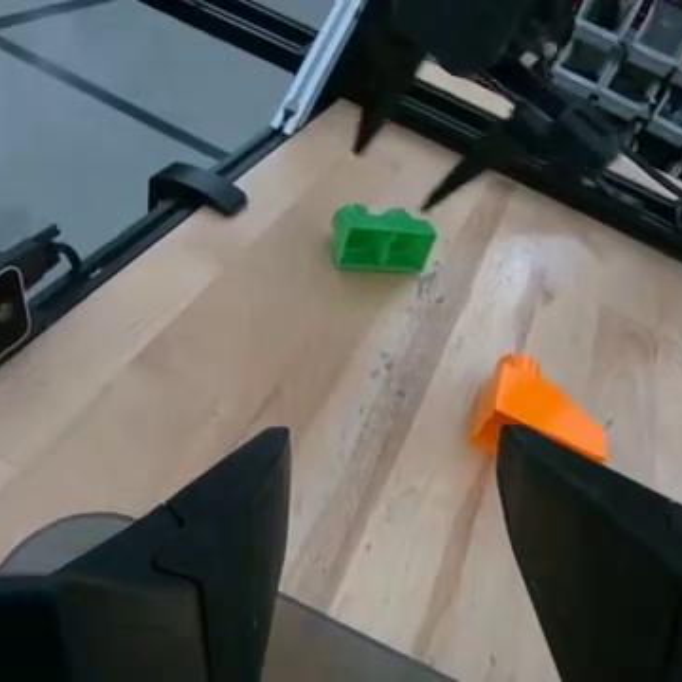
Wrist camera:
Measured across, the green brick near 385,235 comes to 0.043 meters.
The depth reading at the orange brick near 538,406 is 0.323 meters.
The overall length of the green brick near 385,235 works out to 0.069 meters.
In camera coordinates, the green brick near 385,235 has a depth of 0.400 meters.
